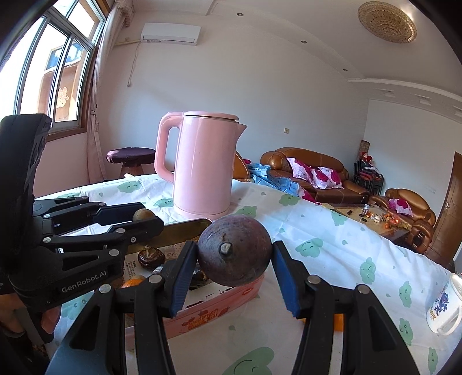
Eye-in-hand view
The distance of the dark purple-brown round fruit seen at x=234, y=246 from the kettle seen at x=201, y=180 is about 27.9 centimetres.
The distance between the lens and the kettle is 36.2 centimetres.
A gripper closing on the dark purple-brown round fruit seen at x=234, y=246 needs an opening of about 4.7 centimetres.
